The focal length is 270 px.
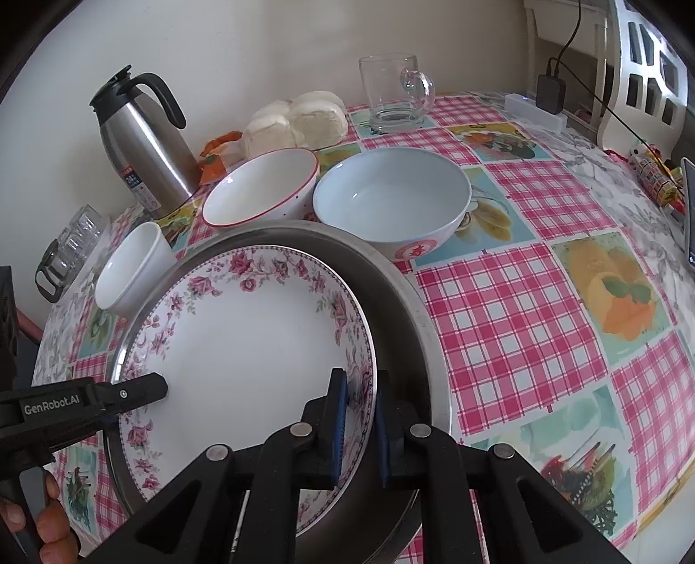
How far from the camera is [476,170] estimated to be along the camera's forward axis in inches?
10.26

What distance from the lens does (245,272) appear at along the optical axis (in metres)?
0.177

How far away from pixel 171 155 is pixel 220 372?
0.381 meters

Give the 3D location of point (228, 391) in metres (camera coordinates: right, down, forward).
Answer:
(-0.076, 0.068, 0.150)

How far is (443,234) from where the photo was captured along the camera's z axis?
0.157 meters

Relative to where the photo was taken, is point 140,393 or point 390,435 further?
point 140,393

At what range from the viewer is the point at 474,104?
1.237 ft

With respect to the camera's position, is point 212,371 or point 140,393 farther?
point 212,371

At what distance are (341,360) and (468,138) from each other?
1.103 ft

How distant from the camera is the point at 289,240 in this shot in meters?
0.167

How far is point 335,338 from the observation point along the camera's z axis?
14.1 cm

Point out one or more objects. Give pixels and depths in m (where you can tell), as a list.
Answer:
- larger pale bowl (389, 193): 0.220 m
- phone (693, 215)
- white squarish bowl (132, 268)
- round metal tray (407, 313): 0.117 m
- steel thermos jug (140, 140)
- glass mug (394, 91)

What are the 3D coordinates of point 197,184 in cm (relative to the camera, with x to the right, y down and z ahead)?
(-26.0, -17.5, 40.2)

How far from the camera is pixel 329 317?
0.146m

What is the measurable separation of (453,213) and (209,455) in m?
0.189

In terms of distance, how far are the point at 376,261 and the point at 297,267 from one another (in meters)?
0.049

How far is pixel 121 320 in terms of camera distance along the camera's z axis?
265 millimetres

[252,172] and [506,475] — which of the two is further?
[252,172]
